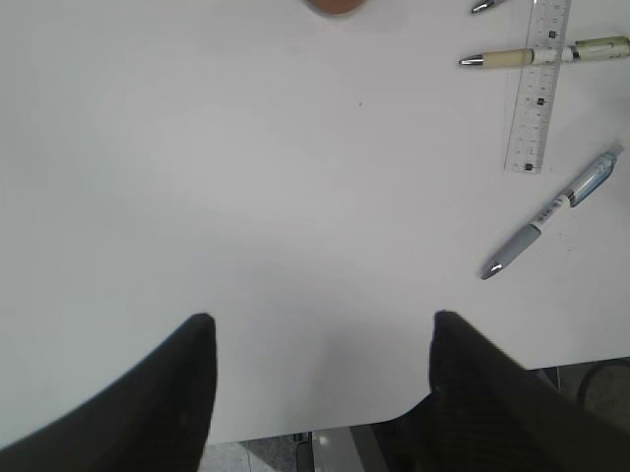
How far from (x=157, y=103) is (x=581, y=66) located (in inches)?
12.73

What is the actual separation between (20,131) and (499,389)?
1.234 feet

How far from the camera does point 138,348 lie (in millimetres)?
356

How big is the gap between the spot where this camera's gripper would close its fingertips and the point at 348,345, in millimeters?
253

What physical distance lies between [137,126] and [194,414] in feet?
0.979

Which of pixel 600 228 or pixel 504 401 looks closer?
pixel 504 401

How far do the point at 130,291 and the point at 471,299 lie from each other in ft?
0.835

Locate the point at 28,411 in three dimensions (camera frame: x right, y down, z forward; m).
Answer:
(-0.207, 0.138, 0.351)

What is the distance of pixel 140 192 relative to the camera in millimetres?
357

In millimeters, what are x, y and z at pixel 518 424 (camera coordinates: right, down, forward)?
(31, 31, 75)

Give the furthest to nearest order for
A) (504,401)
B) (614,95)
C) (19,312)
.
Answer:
(614,95)
(19,312)
(504,401)

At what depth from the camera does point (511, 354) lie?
1.222ft

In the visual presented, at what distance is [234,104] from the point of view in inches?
14.26

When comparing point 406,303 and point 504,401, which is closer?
point 504,401

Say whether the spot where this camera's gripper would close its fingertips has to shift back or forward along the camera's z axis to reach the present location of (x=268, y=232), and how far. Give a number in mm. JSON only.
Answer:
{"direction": "forward", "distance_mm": 242}

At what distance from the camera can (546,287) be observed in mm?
374

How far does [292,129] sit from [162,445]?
30.1 centimetres

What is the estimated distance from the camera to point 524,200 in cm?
37.4

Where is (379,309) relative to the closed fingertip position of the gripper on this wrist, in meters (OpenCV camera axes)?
(0.046, 0.036, 0.246)

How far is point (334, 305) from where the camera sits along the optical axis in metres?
0.365

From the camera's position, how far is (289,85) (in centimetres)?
36.5

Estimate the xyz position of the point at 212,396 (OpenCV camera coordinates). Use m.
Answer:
(-0.025, 0.042, 0.116)

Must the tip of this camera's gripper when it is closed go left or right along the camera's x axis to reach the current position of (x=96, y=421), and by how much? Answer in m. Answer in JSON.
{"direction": "left", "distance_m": 0.035}

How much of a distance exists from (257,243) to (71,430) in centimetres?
29.1

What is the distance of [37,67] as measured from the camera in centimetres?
35.4

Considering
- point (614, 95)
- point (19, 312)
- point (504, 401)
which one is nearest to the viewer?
point (504, 401)

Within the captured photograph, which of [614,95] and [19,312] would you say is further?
[614,95]
